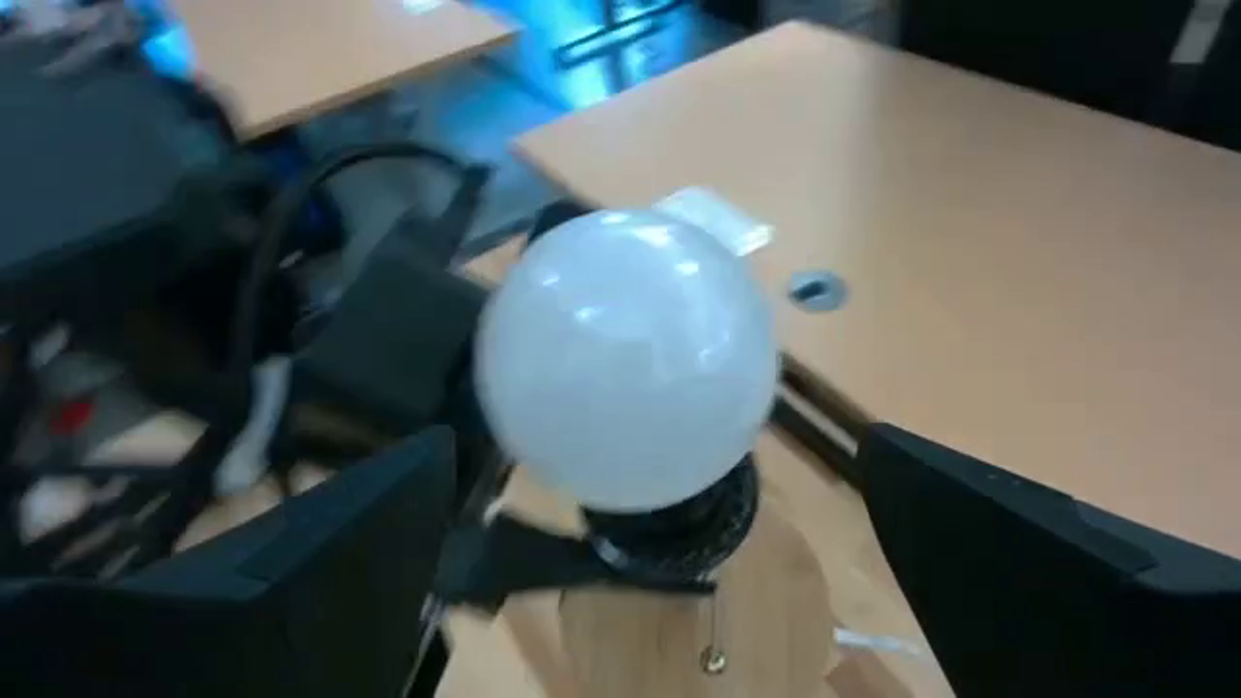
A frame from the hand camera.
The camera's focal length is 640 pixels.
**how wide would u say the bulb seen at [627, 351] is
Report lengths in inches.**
Around 2.3 in, I'd say.

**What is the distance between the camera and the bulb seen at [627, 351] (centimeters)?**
It's about 11.2 cm away.

